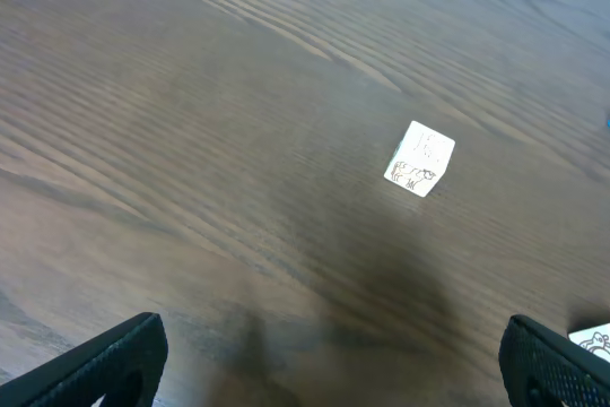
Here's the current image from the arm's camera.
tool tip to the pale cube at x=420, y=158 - 15 cm.
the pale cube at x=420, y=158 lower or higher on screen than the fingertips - Higher.
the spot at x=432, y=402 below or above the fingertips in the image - Below.
